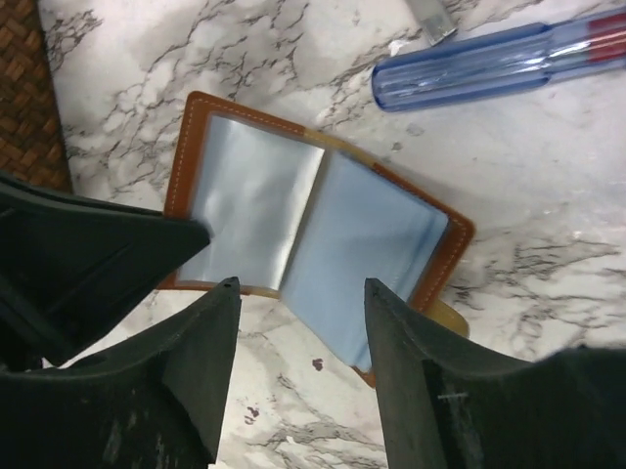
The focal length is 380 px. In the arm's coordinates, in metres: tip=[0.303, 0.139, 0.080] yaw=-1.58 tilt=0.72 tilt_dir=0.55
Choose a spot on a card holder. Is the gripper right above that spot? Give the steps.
Card holder: pixel (300, 210)
Where the gripper would land: (346, 251)
Error right in the image: about -0.031 m
Error up in the image: about 0.017 m
Image right, in the arm's axes = (cos(yaw), sin(yaw)) = (cos(-1.58), sin(-1.58)) = (-0.009, -1.000)
Image up, in the arm's axes = (-sin(yaw), cos(yaw)) = (1.000, -0.009)
Move = error right * image right + error up * image up = -0.031 * (-0.009, -1.000) + 0.017 * (1.000, -0.009) = (0.017, 0.031) m
New position = tip + move = (0.303, 0.139) + (0.017, 0.031) = (0.320, 0.170) m
Distance to move = sqrt(0.017^2 + 0.031^2) = 0.035 m
Lined up (within 0.02 m)? 0.035 >= 0.02, so no
